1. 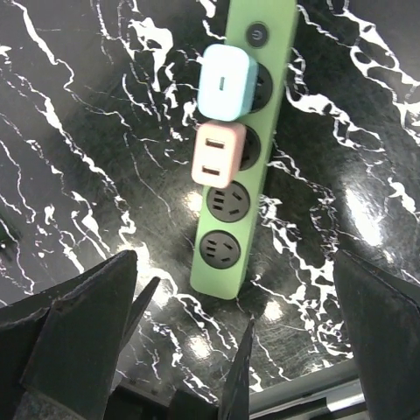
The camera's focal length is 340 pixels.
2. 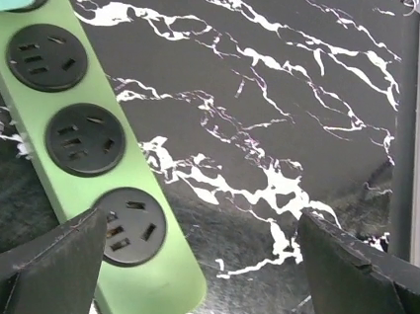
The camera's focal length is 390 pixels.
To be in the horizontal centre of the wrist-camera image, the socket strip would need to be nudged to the right.
